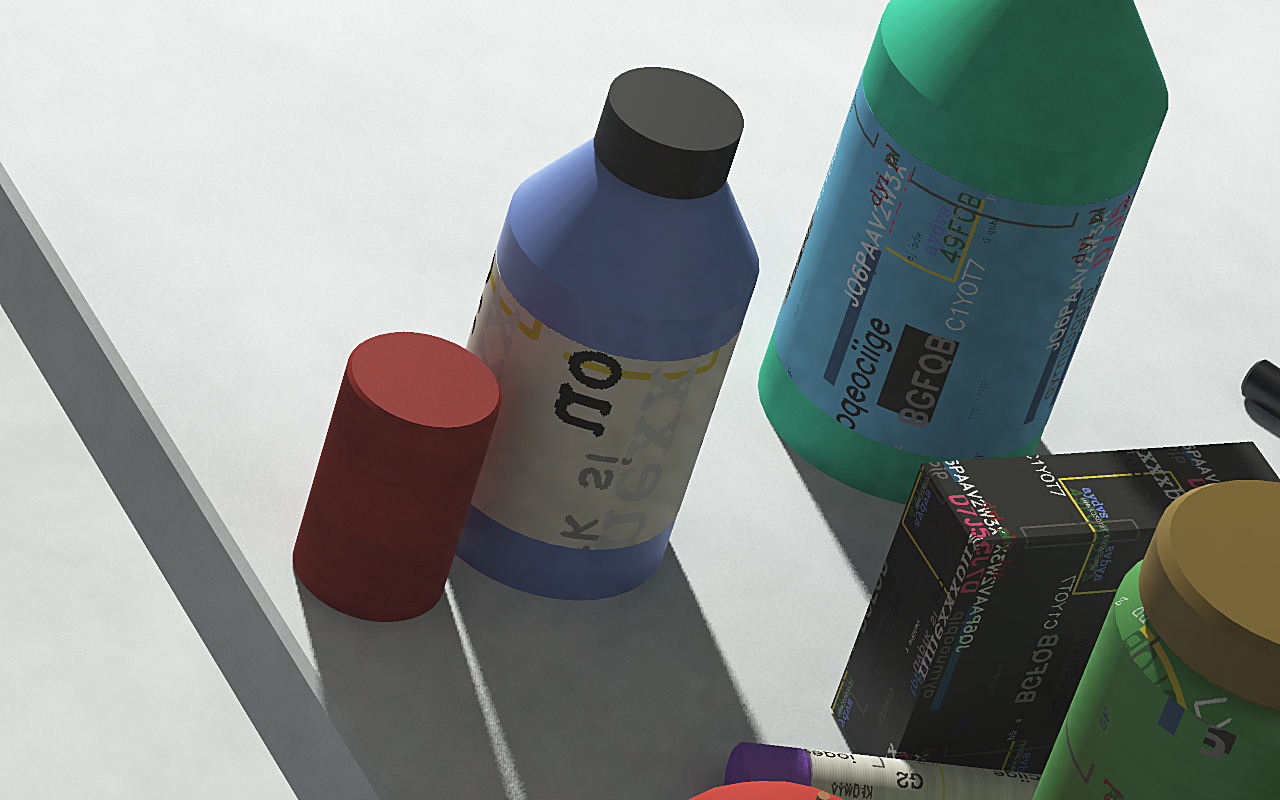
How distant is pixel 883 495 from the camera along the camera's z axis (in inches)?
49.58

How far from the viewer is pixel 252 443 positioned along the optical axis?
1.215m

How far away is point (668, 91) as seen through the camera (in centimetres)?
115.8

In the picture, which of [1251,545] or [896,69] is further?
[896,69]

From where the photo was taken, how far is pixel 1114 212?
1225mm

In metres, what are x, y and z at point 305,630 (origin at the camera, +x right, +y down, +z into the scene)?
(-0.072, 0.050, 1.168)

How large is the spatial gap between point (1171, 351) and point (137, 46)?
0.873 feet

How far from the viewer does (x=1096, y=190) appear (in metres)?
1.214

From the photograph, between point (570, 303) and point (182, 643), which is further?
point (182, 643)

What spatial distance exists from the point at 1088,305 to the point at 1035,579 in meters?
0.117

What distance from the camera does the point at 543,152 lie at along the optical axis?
133.7 centimetres

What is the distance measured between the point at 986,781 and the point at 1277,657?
16.9 cm

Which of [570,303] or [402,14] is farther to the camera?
[402,14]

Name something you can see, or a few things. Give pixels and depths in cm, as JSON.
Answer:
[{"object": "cylinder", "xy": [396, 476], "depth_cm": 115.1}]

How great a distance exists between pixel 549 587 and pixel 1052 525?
0.394 feet

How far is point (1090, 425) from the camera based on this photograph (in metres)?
1.305

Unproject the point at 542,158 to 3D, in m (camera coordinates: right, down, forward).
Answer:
(-0.024, -0.060, 1.334)

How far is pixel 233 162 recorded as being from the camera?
1299 mm
